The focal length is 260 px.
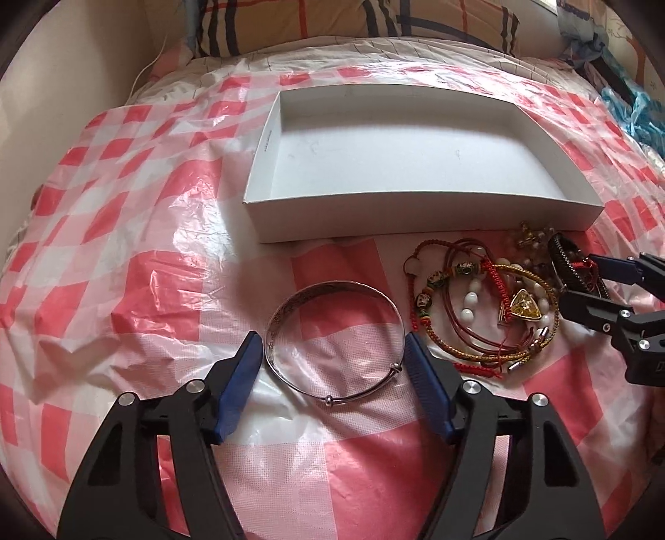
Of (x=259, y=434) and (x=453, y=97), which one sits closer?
(x=259, y=434)

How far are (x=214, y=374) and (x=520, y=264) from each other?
18.1 cm

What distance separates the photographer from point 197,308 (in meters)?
0.120

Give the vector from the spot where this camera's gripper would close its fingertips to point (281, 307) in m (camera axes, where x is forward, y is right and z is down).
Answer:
(0.003, -0.026, -0.015)

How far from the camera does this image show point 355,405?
0.100 m

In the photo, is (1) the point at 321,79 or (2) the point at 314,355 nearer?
(2) the point at 314,355

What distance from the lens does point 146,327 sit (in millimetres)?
100

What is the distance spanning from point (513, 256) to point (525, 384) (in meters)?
0.084

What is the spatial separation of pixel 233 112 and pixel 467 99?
0.310 metres

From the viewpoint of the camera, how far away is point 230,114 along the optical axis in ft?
0.965

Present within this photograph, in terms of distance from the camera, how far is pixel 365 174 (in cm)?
18.6

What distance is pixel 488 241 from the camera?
0.480 ft

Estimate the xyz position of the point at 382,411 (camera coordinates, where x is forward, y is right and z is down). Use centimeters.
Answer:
(9.4, 2.2, 5.9)

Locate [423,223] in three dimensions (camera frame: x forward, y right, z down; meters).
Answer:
(0.144, 0.055, -0.028)

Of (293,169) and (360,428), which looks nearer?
(360,428)

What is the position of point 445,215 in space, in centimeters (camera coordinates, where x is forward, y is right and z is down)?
(13.8, 6.8, -3.2)

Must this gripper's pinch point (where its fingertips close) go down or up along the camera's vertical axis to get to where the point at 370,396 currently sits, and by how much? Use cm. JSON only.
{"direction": "down", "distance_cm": 2.0}

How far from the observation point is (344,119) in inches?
9.10

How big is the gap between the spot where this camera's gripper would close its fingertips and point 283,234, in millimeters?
65

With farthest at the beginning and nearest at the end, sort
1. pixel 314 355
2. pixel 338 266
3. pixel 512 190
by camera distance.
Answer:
pixel 512 190 > pixel 338 266 > pixel 314 355

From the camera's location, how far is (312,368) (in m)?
0.115

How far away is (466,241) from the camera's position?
135mm

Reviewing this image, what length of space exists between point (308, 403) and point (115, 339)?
10.8 cm

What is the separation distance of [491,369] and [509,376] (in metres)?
0.014

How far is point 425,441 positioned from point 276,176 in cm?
19.8

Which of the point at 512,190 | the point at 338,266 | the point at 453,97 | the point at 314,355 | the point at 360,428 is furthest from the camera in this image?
the point at 453,97

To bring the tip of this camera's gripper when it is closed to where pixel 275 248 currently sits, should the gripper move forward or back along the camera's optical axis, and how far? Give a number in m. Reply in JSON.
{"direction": "forward", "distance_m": 0.024}
